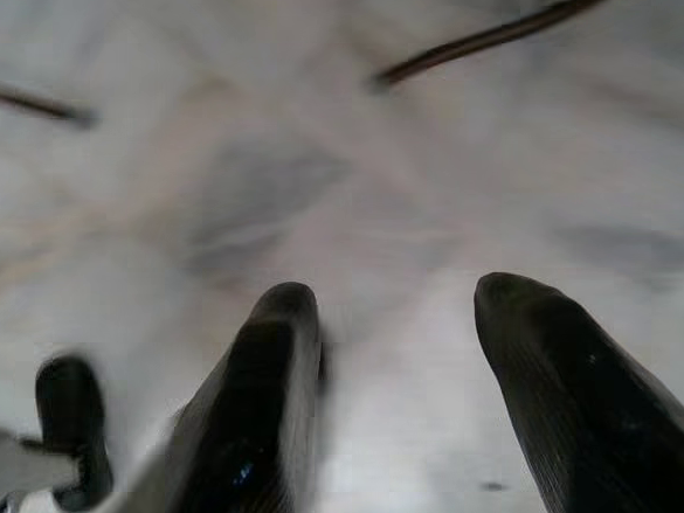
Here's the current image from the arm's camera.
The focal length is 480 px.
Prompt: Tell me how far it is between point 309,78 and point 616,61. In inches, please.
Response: roughly 20.2 in

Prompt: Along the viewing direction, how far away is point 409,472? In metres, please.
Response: Roughly 0.642 m from the viewpoint.

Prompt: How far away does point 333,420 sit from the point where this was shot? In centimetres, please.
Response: 64.7 cm, roughly.

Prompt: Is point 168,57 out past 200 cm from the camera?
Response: No.

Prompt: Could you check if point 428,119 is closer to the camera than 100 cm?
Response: Yes.

